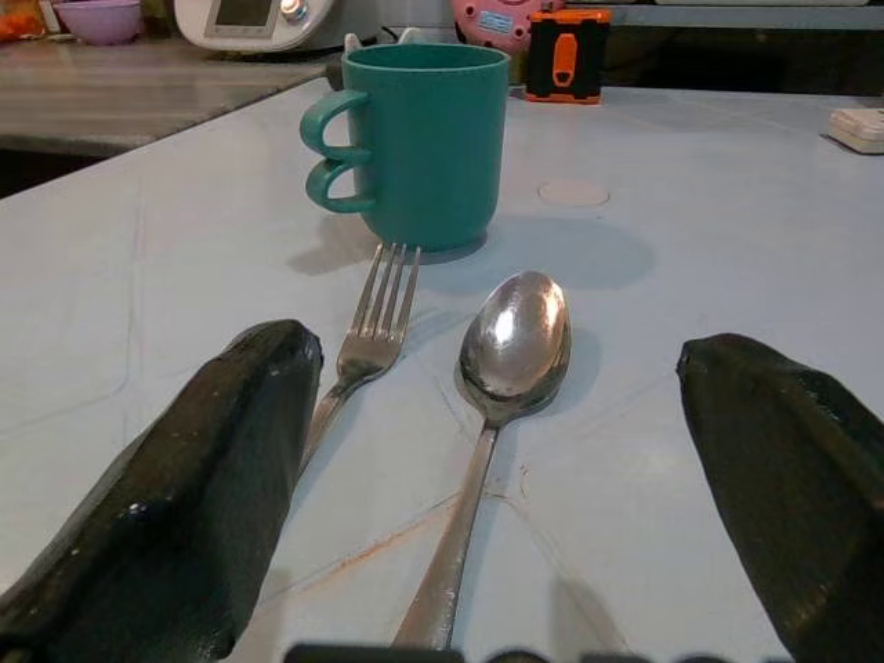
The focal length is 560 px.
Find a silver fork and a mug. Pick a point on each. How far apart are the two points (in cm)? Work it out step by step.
Silver fork: pixel (373, 341), depth ≈ 22.1 cm
Mug: pixel (424, 104), depth ≈ 24.1 cm
Difference in the image plane ≈ 10.4 cm
Depth difference = 24.1 − 22.1 = 2.0 cm
Total distance = √(difference in the image plane² + depth difference²) = √(10.4² + 2.0²) = 10.6 cm
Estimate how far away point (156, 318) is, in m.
0.247
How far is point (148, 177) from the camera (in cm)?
41.1
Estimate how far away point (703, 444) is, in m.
0.096
